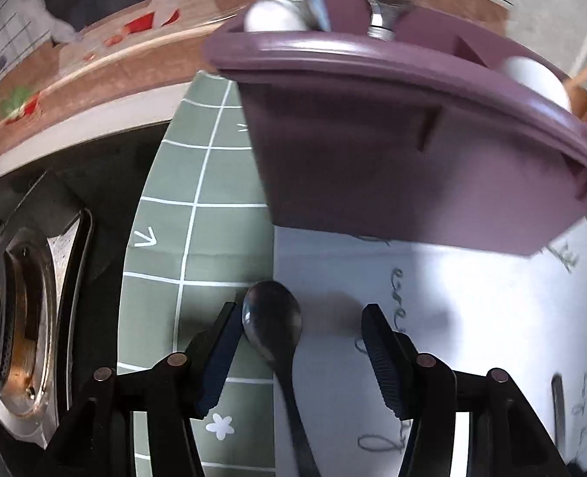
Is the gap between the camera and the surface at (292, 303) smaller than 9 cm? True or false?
False
